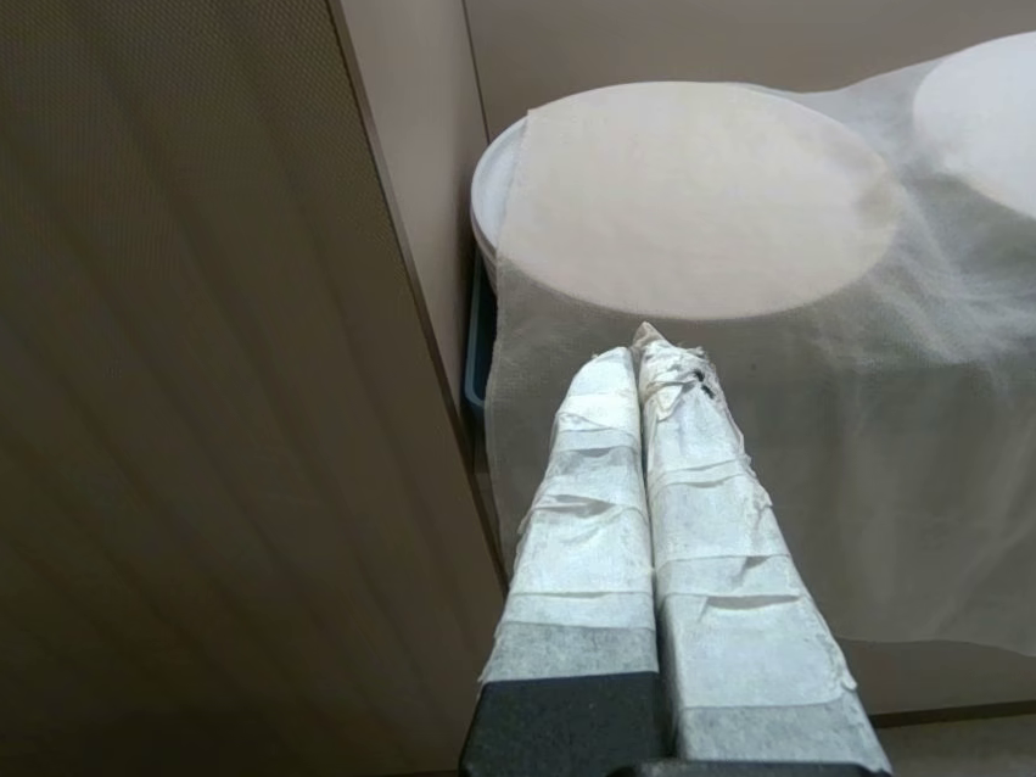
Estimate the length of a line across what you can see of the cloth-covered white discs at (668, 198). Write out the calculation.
True span ≈ 20.7 cm
Edge pixels: (511, 187), (900, 215)
Apparent span = √((900 − 511)² + (215 − 187)²) = 390 px
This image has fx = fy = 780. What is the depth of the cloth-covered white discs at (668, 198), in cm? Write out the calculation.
Distance = focal length × true span ÷ apparent span = 780 × 20.7 ÷ 390 = 41.4 cm
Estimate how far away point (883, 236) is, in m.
0.394
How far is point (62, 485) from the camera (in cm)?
44.9
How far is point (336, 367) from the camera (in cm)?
38.3
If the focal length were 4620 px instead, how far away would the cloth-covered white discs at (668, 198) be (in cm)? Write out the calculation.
Distance = focal length × true span ÷ apparent span = 4620 × 20.7 ÷ 390 = 245.2 cm
